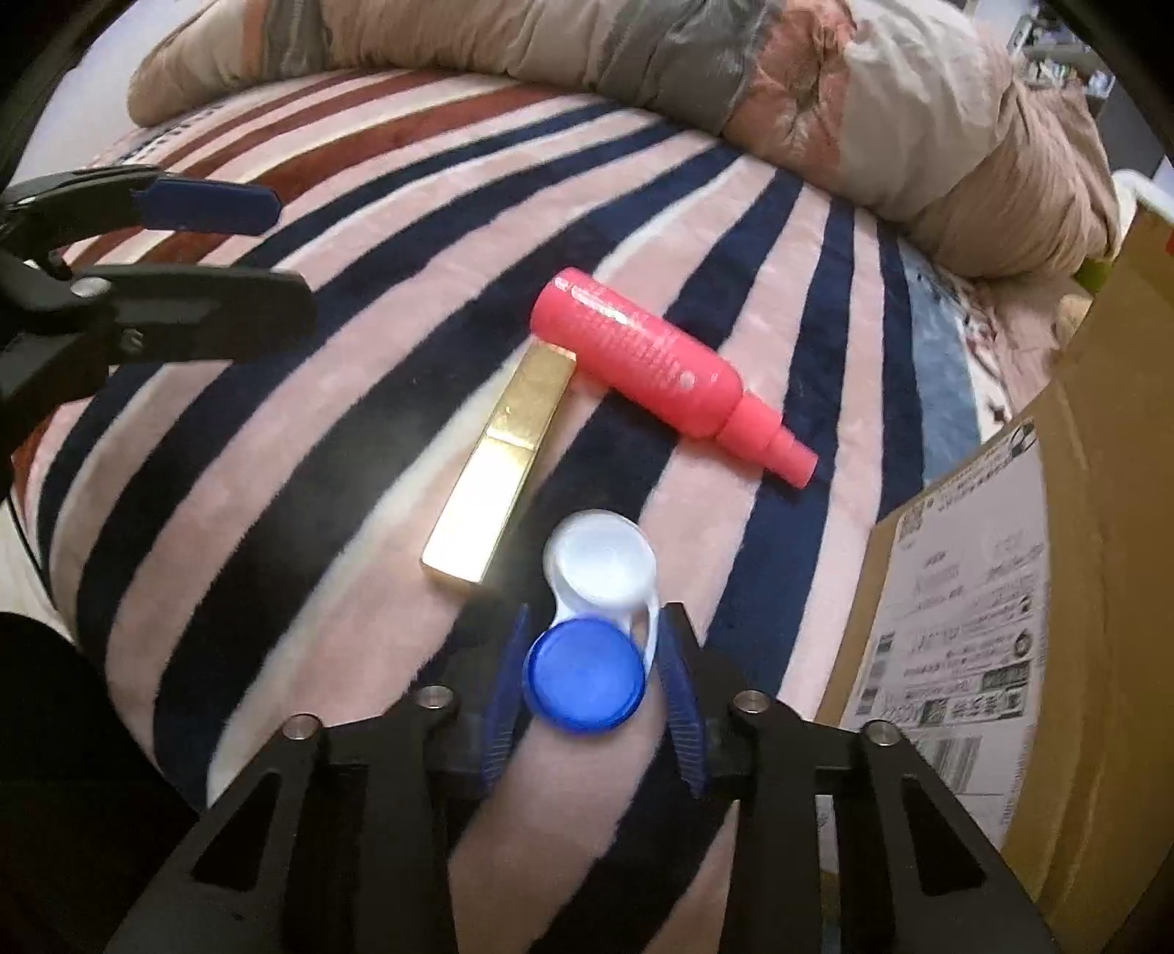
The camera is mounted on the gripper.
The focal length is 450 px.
Tell me the distance from the camera to the gold tube. (Unit: inches) Tell me briefly. I'd estimate 4.7 in.
Not the length, the width: how wide is the gold tube (inches)? Tell me briefly. Best guess: 0.7 in.
